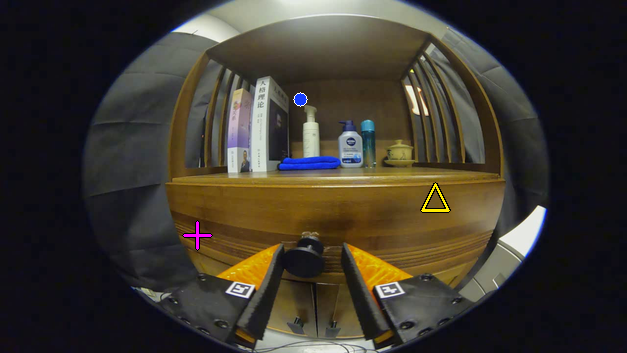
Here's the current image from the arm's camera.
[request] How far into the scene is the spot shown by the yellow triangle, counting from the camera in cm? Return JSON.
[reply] {"answer_cm": 14.2}
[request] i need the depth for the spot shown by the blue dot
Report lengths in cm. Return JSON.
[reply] {"answer_cm": 49.1}
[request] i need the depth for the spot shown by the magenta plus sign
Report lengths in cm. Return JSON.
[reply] {"answer_cm": 19.8}
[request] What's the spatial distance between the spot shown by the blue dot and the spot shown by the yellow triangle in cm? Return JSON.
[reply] {"answer_cm": 53.4}
